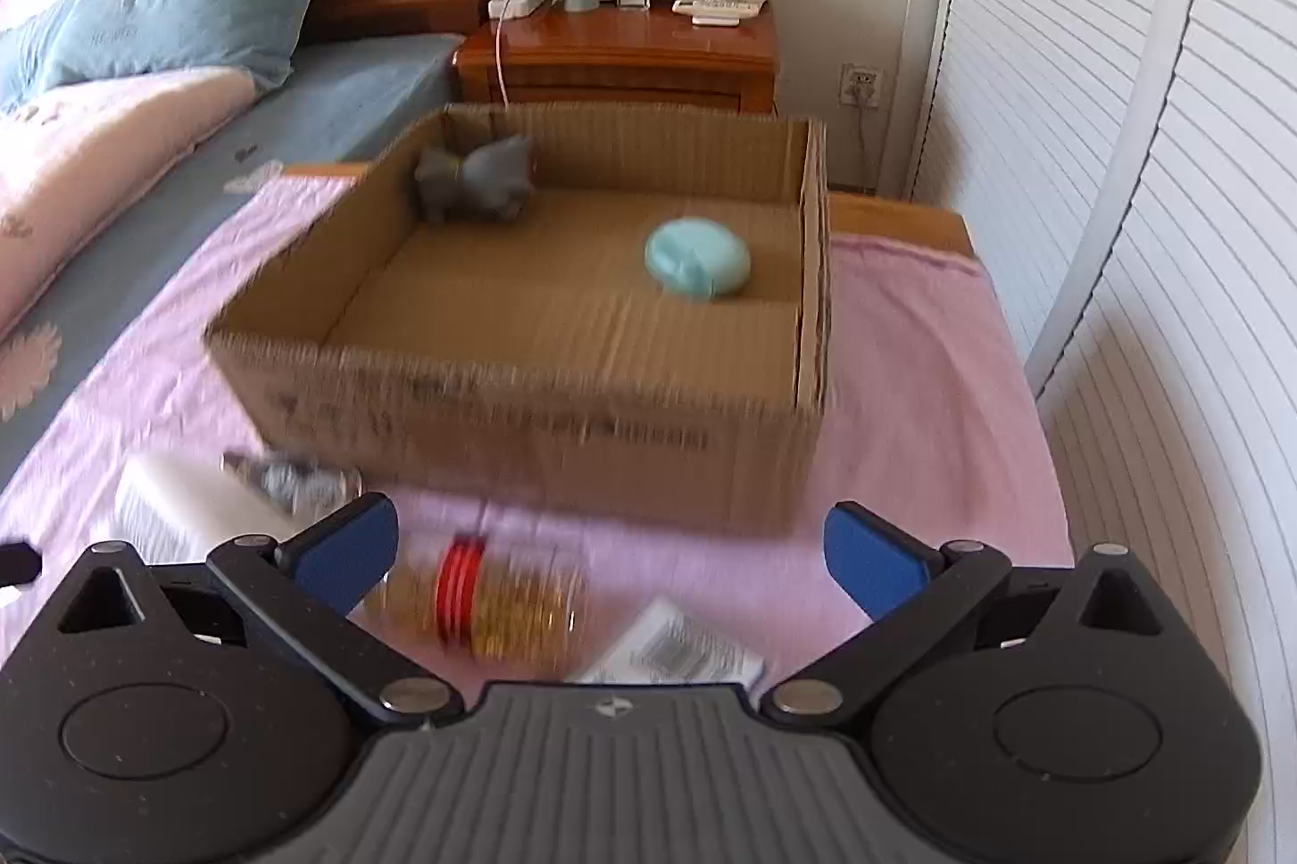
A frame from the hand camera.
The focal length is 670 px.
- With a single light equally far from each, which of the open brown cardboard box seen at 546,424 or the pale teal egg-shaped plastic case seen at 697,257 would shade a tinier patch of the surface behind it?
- The pale teal egg-shaped plastic case.
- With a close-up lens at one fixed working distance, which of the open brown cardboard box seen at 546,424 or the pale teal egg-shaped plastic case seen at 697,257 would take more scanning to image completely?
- The open brown cardboard box.
